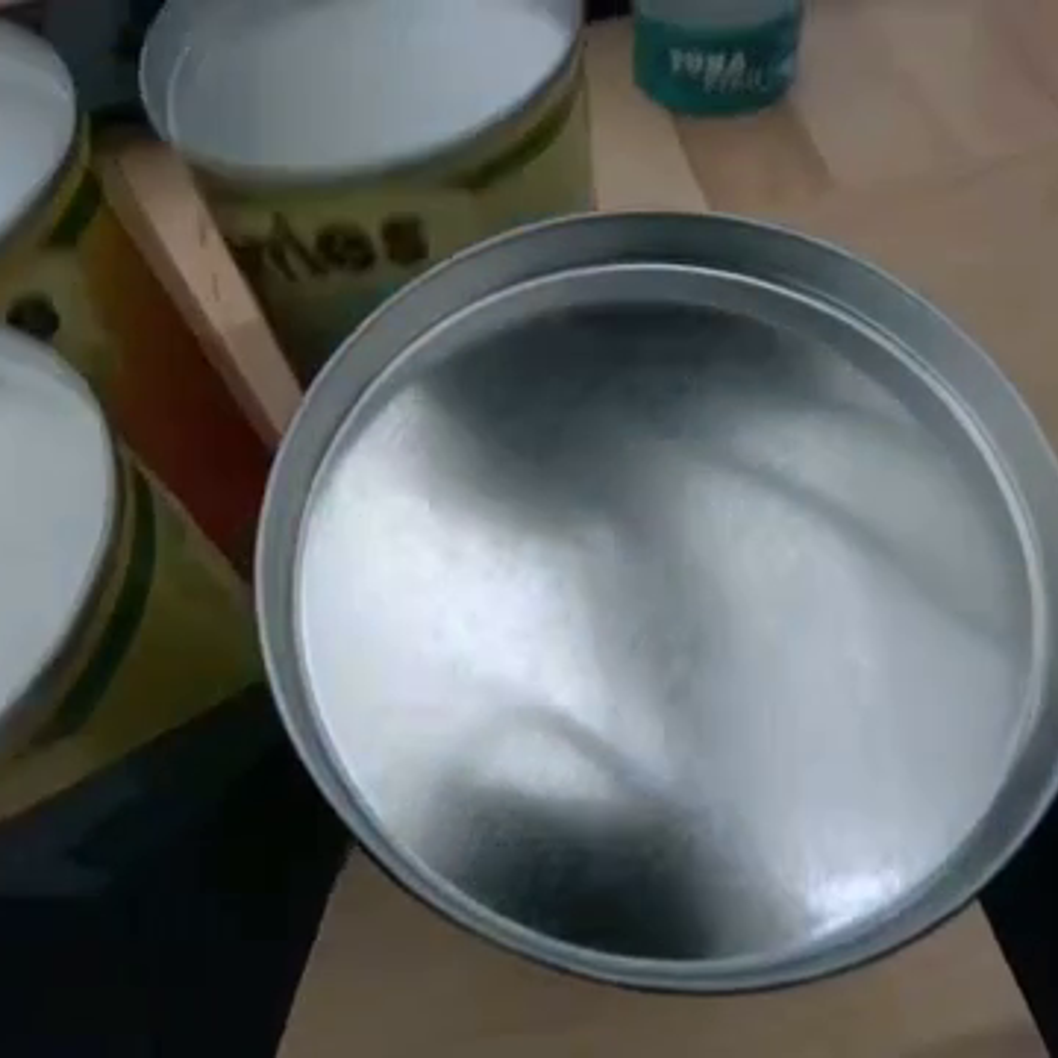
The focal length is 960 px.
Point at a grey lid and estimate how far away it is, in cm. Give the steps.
Position in the image: (677, 583)
Edge pixels: (675, 216), (675, 988)
Apparent span = 988 - 216 = 772 px
True span ≈ 7.0 cm
Distance = focal length · true span / apparent span = 960 · 7.0 / 772 = 8.7 cm
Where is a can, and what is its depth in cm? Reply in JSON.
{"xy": [371, 119], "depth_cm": 13.1}
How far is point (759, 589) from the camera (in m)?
0.087
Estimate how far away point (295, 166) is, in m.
0.127
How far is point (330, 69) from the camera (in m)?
0.138
